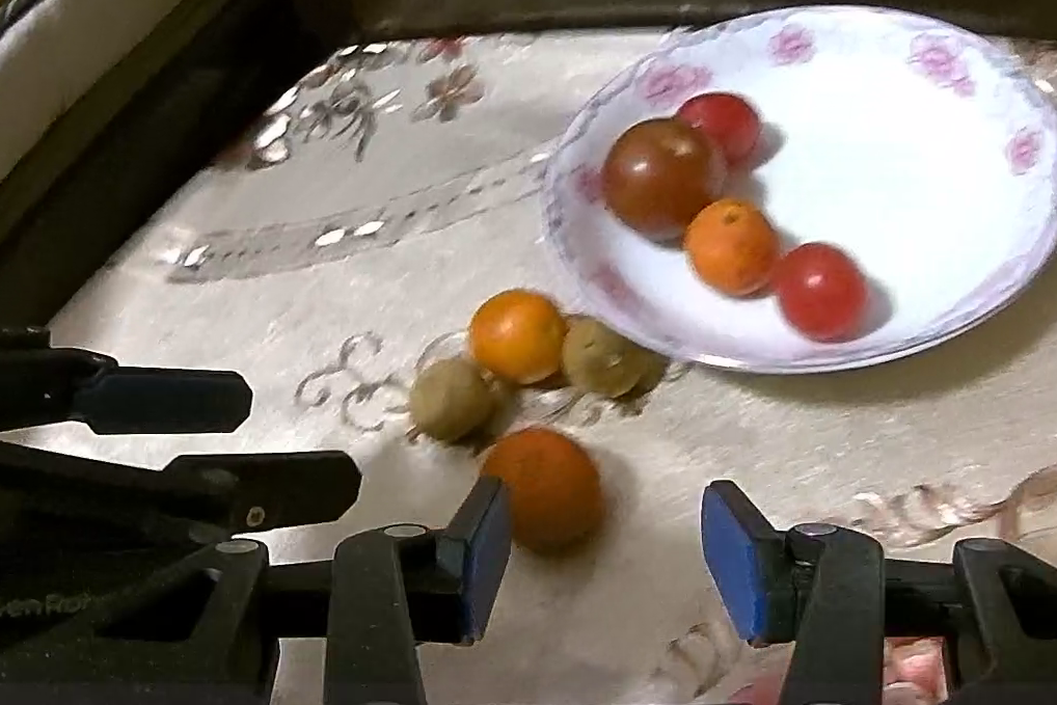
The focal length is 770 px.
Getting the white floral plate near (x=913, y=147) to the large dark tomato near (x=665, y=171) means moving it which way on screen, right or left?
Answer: left
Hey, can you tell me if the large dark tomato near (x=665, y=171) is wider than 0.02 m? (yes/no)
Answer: yes
